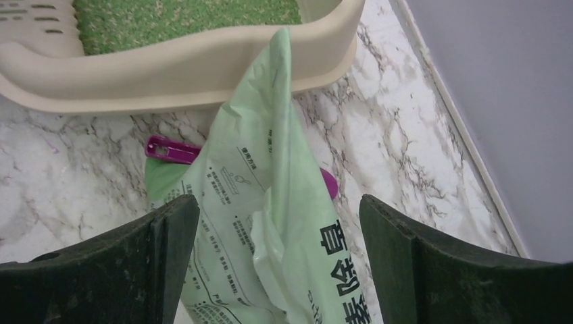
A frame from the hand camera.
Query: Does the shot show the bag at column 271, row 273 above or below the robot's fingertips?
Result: below
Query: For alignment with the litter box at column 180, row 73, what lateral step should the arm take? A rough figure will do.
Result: left 9 centimetres
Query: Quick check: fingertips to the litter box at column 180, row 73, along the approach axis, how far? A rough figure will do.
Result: approximately 14 centimetres
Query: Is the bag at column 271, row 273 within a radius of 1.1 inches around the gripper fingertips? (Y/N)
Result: N
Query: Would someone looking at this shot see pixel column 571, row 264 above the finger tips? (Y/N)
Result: N
